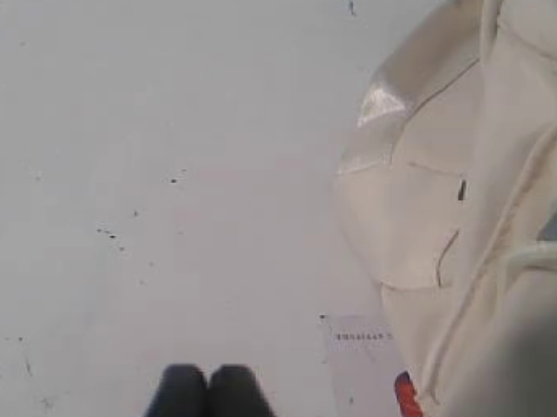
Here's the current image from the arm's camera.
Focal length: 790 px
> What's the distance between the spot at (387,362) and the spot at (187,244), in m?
0.089 meters
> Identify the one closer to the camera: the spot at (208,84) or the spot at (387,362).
the spot at (387,362)
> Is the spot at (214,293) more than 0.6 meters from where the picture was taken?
no
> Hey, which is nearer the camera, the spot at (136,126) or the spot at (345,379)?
the spot at (345,379)
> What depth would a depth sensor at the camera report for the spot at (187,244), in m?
0.312 meters
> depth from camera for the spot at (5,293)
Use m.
0.290 meters
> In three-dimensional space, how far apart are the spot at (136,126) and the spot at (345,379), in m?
0.159 meters
